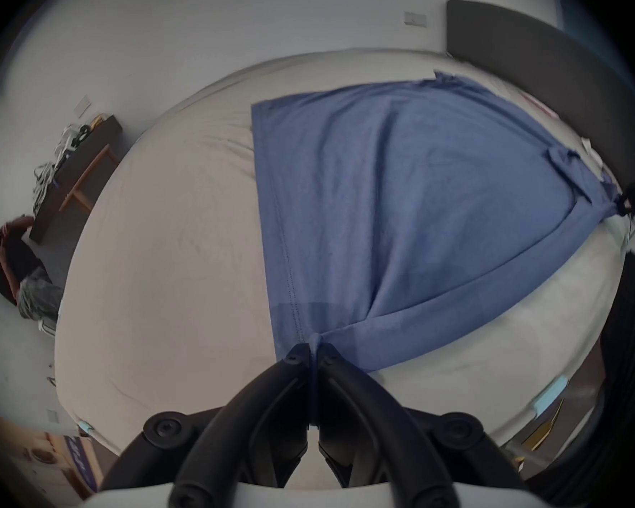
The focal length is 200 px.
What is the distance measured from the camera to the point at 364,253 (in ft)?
0.525

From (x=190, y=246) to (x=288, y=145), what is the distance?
0.588 feet

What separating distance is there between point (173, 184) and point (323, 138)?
265 millimetres

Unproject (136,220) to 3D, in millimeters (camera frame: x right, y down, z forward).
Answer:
(-323, -62, 265)

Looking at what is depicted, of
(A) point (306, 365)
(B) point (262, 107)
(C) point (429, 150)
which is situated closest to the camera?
(A) point (306, 365)

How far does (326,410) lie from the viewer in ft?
0.247

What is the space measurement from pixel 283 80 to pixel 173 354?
0.743 meters

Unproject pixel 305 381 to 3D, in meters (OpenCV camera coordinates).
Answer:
(-0.005, 0.058, 0.082)

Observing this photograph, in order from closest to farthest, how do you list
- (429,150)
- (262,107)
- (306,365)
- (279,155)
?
(306,365)
(429,150)
(279,155)
(262,107)

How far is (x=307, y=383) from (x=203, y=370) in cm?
11.6

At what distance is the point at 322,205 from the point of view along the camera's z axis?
192mm

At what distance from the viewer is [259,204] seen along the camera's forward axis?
211 mm

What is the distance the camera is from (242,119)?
0.359m

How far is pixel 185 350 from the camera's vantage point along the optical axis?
0.489ft

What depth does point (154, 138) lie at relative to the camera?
52.2 centimetres

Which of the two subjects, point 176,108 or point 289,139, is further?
point 176,108

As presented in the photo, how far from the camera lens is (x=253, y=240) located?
19.2cm

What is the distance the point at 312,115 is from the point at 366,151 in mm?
138

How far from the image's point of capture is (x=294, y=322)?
143 mm

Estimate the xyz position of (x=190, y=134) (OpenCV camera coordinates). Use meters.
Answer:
(-0.325, -0.310, 0.399)

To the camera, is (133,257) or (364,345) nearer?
(364,345)

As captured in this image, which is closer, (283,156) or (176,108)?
(283,156)

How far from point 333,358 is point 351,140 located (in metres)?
0.242
